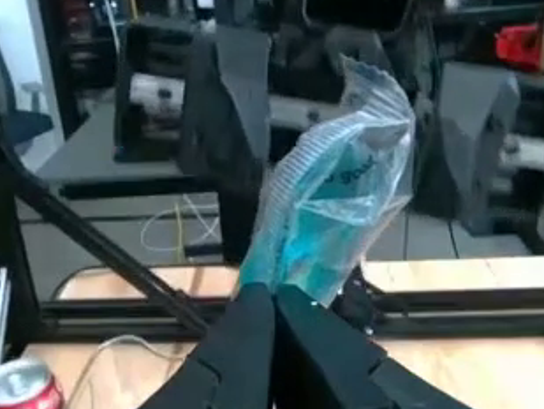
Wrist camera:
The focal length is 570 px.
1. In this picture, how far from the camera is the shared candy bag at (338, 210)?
Maybe 12.9 centimetres.
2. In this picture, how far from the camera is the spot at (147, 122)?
Maybe 23.7 centimetres.
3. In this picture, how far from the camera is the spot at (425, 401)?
Maybe 6.4 centimetres.
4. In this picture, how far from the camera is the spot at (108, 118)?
Maybe 142.0 centimetres.
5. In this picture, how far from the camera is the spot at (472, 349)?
Maybe 65.3 centimetres.
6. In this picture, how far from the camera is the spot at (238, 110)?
Maybe 18.3 centimetres.
